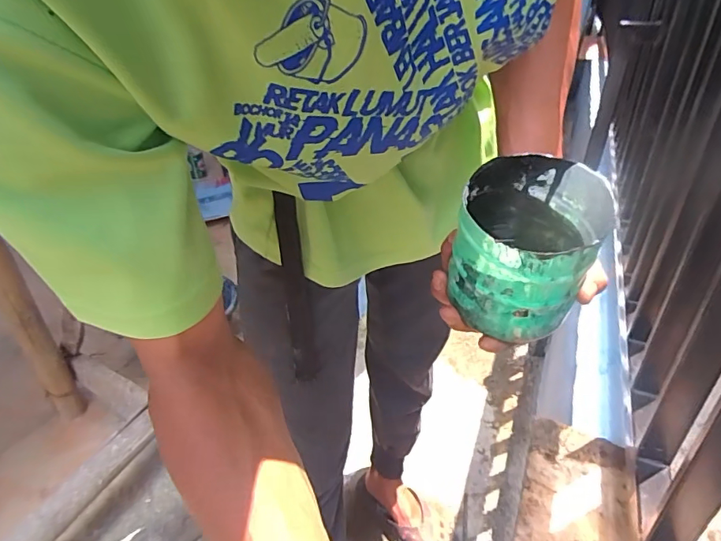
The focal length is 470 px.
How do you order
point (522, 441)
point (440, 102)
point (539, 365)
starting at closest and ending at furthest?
point (440, 102) → point (522, 441) → point (539, 365)

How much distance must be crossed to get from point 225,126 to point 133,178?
0.05 meters

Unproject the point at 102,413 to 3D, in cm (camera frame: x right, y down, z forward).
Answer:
(-68.7, 38.1, 125.9)

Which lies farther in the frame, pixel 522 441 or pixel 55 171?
pixel 522 441

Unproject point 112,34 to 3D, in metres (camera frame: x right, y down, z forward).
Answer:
(-0.099, -0.094, 0.188)

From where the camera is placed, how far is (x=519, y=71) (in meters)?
0.42

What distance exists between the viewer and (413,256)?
0.53m

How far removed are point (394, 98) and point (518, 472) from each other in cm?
104.1

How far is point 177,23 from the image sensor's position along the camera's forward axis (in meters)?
0.20

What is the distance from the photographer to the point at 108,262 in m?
0.25

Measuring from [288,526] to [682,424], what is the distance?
0.43 meters

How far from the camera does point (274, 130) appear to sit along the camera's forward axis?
270 mm

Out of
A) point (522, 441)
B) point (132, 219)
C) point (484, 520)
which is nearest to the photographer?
point (132, 219)

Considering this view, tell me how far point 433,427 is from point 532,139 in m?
1.06

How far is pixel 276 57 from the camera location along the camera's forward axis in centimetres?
23.4

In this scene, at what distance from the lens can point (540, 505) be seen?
1.814ft

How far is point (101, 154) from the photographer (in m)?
0.21

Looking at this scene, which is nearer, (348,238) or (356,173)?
(356,173)

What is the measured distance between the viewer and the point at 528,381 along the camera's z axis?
1.35 meters

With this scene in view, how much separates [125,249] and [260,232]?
26.5cm

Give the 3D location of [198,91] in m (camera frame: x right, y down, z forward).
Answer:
(-0.076, -0.084, 0.221)

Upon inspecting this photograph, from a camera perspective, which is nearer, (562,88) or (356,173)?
(356,173)

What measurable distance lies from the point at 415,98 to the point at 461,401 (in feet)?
3.96
